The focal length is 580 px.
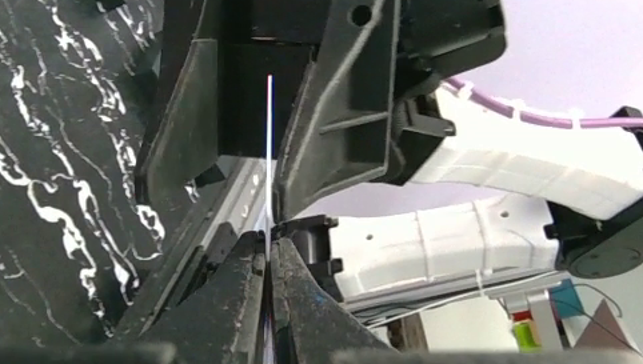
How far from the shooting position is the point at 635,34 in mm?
690

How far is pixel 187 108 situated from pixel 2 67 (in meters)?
0.28

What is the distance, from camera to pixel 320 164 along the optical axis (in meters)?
0.20

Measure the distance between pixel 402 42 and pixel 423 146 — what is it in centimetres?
8.3

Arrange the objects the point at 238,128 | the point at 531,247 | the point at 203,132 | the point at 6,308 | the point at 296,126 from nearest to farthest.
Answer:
the point at 296,126 < the point at 203,132 < the point at 238,128 < the point at 6,308 < the point at 531,247

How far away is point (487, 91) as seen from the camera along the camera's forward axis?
73.7 cm

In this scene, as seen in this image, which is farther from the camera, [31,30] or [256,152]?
[31,30]

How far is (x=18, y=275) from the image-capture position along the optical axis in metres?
0.37

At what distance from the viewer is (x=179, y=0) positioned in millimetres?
218

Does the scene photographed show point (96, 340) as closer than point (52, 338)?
No

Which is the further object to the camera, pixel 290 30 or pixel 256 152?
pixel 256 152

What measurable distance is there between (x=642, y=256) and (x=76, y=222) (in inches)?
18.11

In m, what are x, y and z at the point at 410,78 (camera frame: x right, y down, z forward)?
(0.050, -0.060, 0.337)

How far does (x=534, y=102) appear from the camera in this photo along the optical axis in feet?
2.42

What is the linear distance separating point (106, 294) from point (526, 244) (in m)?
0.35

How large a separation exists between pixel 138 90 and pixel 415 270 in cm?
33.0

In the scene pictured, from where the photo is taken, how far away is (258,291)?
0.11 m

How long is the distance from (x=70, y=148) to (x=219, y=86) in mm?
273

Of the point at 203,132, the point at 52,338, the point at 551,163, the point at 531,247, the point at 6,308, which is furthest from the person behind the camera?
the point at 531,247

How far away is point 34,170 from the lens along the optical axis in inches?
16.14

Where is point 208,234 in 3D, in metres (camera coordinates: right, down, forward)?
(-0.128, 0.058, 0.643)

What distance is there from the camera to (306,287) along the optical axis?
0.345 ft

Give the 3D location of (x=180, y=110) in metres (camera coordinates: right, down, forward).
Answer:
(-0.049, -0.025, 0.198)
